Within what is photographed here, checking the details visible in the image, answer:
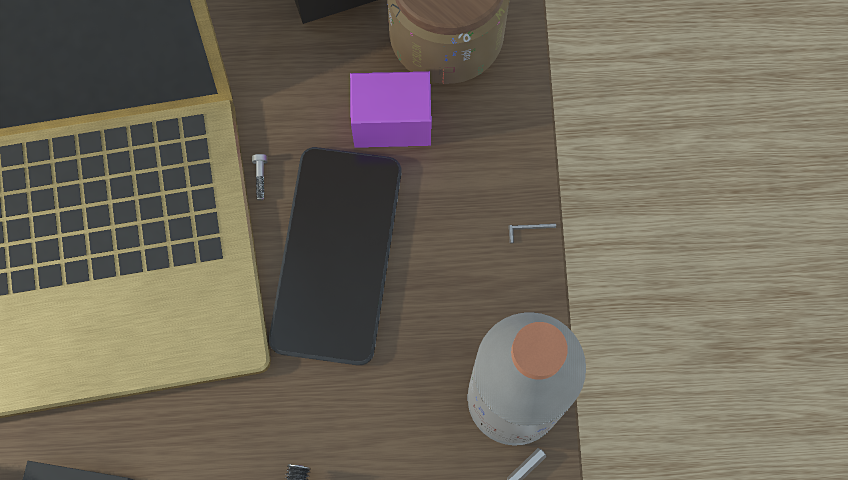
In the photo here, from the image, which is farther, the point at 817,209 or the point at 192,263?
the point at 817,209

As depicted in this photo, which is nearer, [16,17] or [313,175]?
[16,17]

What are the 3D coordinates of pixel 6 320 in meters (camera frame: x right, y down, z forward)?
(-0.292, 0.056, 0.859)

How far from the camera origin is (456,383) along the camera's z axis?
2.821 feet

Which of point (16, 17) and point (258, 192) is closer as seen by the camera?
point (16, 17)

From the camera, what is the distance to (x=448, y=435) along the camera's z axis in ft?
2.789

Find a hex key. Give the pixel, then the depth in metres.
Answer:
[527, 227], 0.887 metres

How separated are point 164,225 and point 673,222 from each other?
3.677 feet

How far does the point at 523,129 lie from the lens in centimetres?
91.0

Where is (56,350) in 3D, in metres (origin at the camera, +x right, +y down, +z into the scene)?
(-0.256, 0.077, 0.853)

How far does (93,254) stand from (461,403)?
28.1 centimetres

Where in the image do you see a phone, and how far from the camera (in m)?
(336, 256), 0.875 m

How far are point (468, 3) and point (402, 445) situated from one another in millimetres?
306

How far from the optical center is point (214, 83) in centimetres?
88.5

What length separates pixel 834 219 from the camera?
1.849 meters

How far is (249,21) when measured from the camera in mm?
933

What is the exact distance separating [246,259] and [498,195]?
0.188m

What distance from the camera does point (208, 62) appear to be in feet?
2.839

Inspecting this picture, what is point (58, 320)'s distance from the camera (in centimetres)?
85.9
